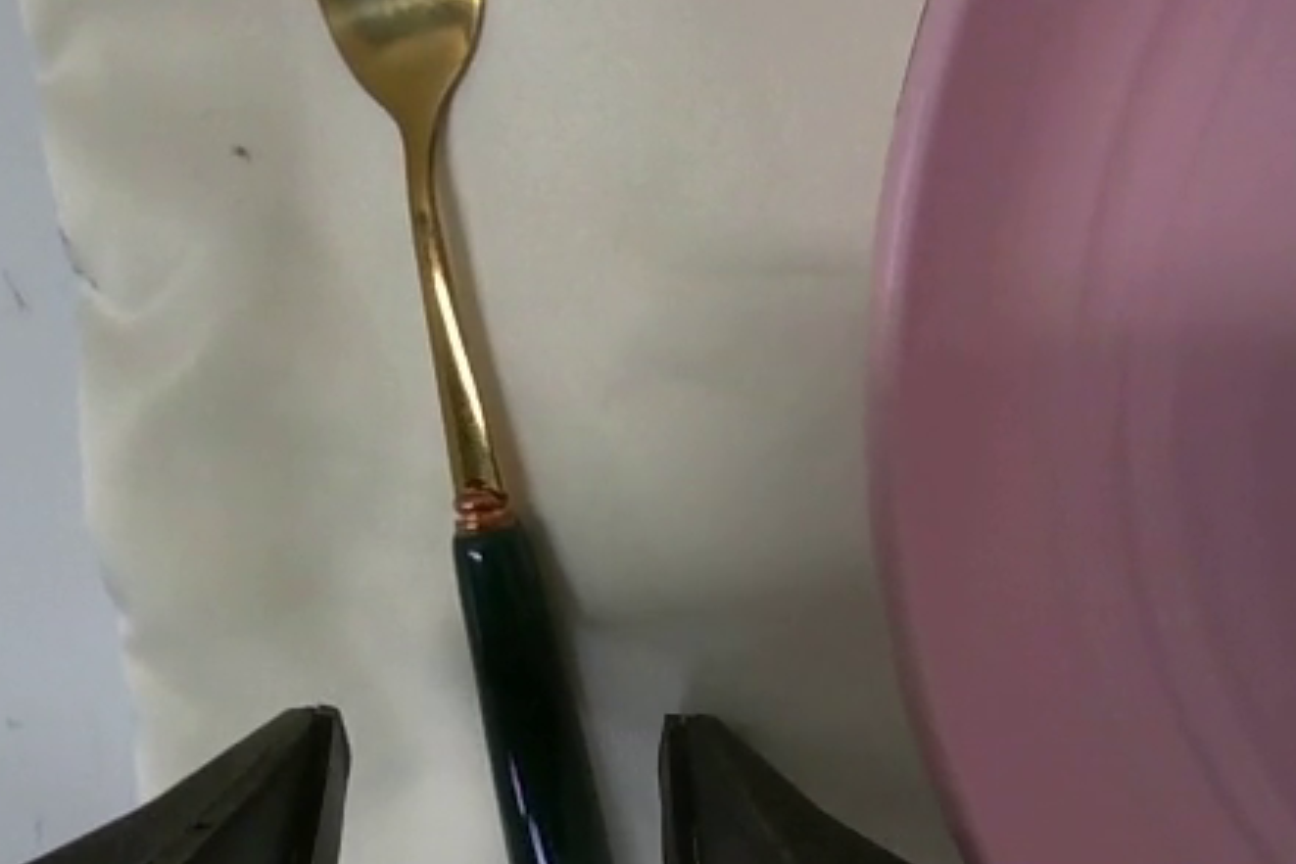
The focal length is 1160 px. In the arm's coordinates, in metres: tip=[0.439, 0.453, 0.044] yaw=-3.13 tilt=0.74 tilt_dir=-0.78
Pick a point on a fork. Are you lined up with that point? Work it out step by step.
Fork: at (524, 736)
Spot straight below the gripper: (526, 722)
Offset right in the image: about -0.001 m
Offset up in the image: about -0.002 m
Image right, in the arm's axes = (cos(yaw), sin(yaw)) = (cos(-3.13), sin(-3.13)) = (-1.000, -0.012)
Image up, in the arm's axes = (-sin(yaw), cos(yaw)) = (0.012, -1.000)
Move = offset right * image right + offset up * image up = -0.001 * (-1.000, -0.012) + (-0.002) * (0.012, -1.000) = (0.001, 0.002) m
Target = tip + move = (0.439, 0.453) + (0.001, 0.002) = (0.440, 0.455) m
Distance to move = sqrt(0.001^2 + 0.002^2) = 0.002 m
Lined up (within 0.02 m)? 0.002 < 0.02, so yes
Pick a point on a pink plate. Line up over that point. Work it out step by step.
Pink plate: at (1179, 398)
Spot straight below the gripper: (526, 722)
Offset right in the image: about 0.069 m
Offset up in the image: about 0.050 m
Image right, in the arm's axes = (cos(yaw), sin(yaw)) = (cos(-3.13), sin(-3.13)) = (-1.000, -0.012)
Image up, in the arm's axes = (-sin(yaw), cos(yaw)) = (0.012, -1.000)
Move = offset right * image right + offset up * image up = 0.069 * (-1.000, -0.012) + 0.050 * (0.012, -1.000) = (-0.068, -0.051) m
Target = tip + move = (0.439, 0.453) + (-0.068, -0.051) = (0.371, 0.402) m
Distance to move = sqrt((-0.068)^2 + (-0.051)^2) = 0.085 m
Already lined up (within 0.02 m)? 0.085 >= 0.02, so no
